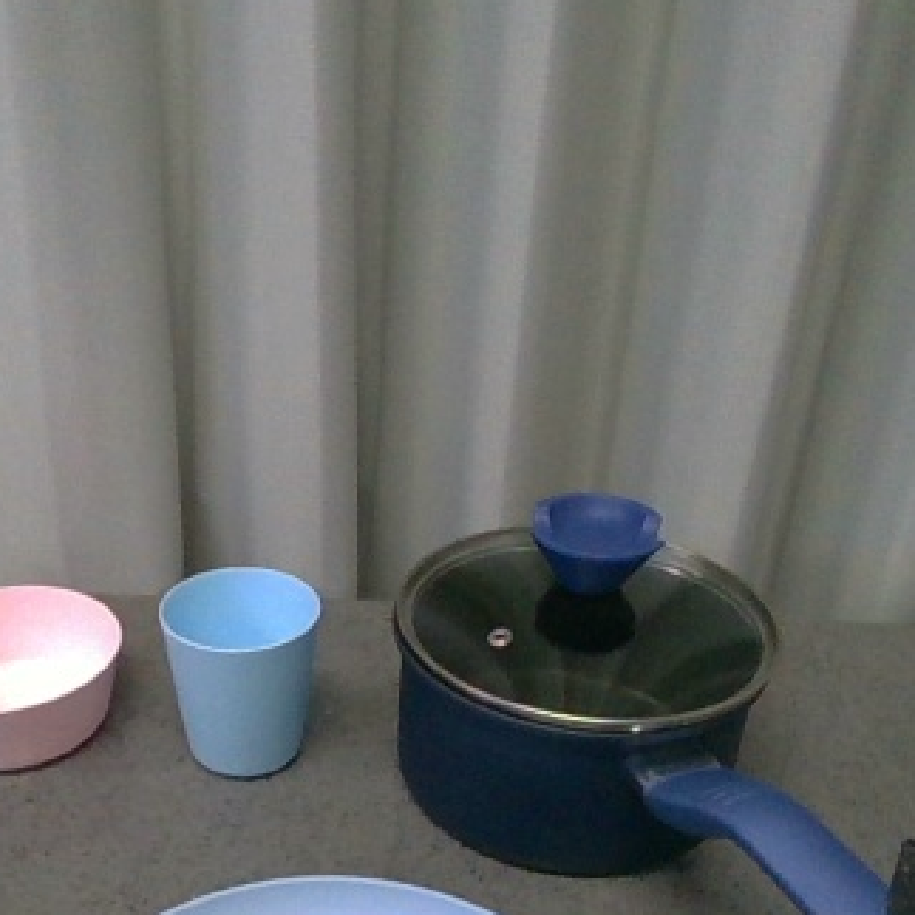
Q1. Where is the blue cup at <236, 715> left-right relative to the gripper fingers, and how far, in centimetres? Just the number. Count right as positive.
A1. -4.4

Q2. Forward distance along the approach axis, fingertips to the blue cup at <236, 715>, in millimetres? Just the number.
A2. 363

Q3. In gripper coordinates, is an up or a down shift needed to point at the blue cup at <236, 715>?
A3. down

